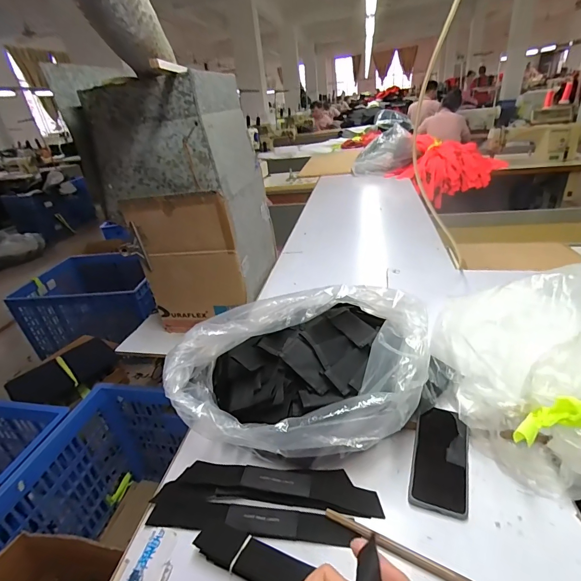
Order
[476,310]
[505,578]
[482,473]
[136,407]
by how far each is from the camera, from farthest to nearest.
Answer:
[136,407]
[476,310]
[482,473]
[505,578]

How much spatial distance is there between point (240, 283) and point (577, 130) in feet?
7.83

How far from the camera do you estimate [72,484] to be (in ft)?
3.55

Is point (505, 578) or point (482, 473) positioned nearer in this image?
point (505, 578)

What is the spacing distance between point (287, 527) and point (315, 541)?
0.136 ft

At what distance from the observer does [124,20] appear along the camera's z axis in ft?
1.97

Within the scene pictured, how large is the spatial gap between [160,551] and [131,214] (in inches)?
30.23

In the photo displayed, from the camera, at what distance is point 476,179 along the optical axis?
7.138ft

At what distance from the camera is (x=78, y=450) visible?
1.12m

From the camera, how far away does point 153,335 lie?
1.13 m

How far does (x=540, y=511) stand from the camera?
1.585 ft

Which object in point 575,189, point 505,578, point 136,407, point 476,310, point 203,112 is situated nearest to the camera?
point 505,578

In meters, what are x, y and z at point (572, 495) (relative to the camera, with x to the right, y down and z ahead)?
(0.386, 0.280, 0.483)

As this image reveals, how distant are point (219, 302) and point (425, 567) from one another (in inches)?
30.01

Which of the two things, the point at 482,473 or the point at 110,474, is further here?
the point at 110,474

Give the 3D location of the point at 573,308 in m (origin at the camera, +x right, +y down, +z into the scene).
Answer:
(0.425, 0.028, 0.530)

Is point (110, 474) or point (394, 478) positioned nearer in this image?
point (394, 478)

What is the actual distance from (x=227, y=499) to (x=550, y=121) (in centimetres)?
273.8

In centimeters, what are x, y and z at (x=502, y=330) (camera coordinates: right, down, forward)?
(35.1, 6.6, 58.3)

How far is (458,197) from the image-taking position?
222.1 centimetres

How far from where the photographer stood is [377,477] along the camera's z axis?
55.0cm

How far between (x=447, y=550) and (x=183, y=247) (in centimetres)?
85.2

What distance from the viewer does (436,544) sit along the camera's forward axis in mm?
466
